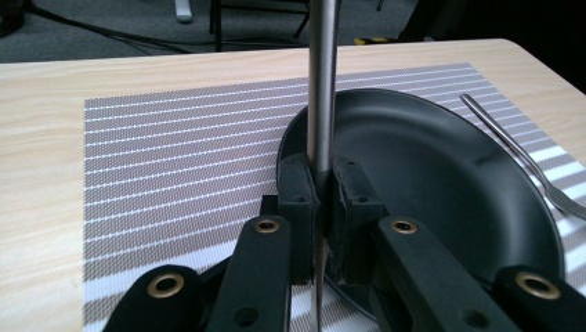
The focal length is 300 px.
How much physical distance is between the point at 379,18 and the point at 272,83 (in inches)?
71.44

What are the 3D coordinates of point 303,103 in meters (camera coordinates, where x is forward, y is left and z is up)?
(0.289, -0.010, 0.061)

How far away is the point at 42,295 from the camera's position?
0.519 ft

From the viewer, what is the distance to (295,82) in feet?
1.000

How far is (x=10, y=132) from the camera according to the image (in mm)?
212

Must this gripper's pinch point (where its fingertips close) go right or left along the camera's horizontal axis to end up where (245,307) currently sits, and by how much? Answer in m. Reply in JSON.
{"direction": "left", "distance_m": 0.018}

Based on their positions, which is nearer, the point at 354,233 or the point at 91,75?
the point at 354,233

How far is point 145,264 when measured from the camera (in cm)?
17.6

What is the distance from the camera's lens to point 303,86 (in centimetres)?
30.3

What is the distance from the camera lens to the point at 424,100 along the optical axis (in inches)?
11.00

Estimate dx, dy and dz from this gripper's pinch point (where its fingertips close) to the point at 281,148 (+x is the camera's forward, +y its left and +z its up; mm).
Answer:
(99, 18, 20)

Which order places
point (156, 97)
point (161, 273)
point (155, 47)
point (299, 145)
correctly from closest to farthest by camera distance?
point (161, 273) < point (299, 145) < point (156, 97) < point (155, 47)

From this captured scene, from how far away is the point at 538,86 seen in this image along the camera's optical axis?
0.398m

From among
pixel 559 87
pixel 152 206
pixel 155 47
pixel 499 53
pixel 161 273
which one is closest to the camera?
pixel 161 273

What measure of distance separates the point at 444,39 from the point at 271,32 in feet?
2.773

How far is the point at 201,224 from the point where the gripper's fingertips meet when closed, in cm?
11.3

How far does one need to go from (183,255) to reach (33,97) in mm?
180

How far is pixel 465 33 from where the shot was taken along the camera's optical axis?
4.273ft

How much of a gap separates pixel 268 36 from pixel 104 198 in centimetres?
143.7

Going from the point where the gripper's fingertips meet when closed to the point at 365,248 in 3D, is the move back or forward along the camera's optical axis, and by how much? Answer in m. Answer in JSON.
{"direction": "back", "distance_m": 0.033}

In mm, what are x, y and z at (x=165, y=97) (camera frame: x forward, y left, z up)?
(259, 111, 59)

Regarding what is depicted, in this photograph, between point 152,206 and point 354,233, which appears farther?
point 152,206

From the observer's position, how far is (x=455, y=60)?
399 mm

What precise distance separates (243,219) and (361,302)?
0.091 m

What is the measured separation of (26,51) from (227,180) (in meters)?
1.401

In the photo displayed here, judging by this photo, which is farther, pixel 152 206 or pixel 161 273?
pixel 152 206

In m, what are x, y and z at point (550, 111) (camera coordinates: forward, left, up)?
(0.366, -0.317, 0.068)
